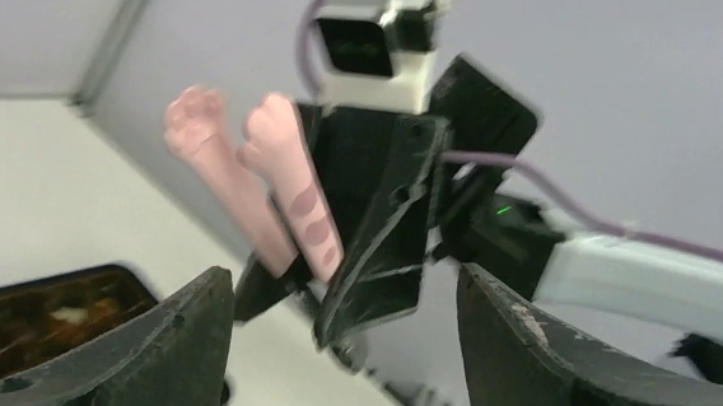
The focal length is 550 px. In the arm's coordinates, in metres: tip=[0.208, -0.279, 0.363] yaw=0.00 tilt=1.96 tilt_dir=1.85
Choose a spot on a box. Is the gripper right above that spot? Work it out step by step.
Box: at (37, 312)
Spot straight below the gripper: below the image
Gap right in the image ~ -0.114 m
Gap up in the image ~ 0.265 m
Image right, in the arm's axes = (cos(yaw), sin(yaw)) = (cos(0.00), sin(0.00)) = (1.000, 0.000)
Image up, in the arm's axes = (-sin(yaw), cos(yaw)) = (0.000, 1.000)
Move = gap right * image right + gap up * image up = -0.114 * (1.000, 0.000) + 0.265 * (0.000, 1.000) = (-0.114, 0.265) m
Goal = tip + move = (0.208, -0.279) + (-0.114, 0.265) = (0.094, -0.014) m
Distance to move = sqrt((-0.114)**2 + 0.265**2) = 0.288 m
Lined up (within 0.02 m)? 0.288 >= 0.02, so no
